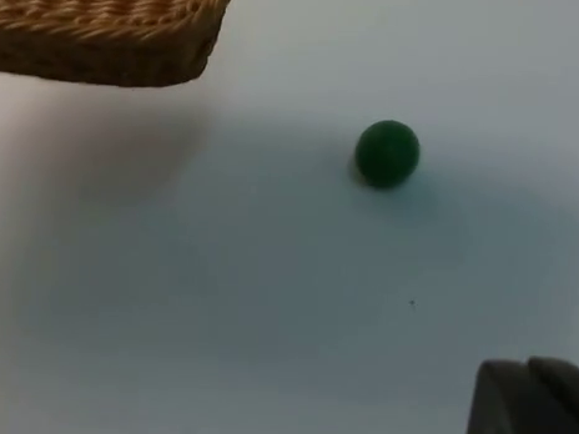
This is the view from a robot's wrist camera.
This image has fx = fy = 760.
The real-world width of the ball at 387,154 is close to 4.3 cm.
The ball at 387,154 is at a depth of 49.1 cm.
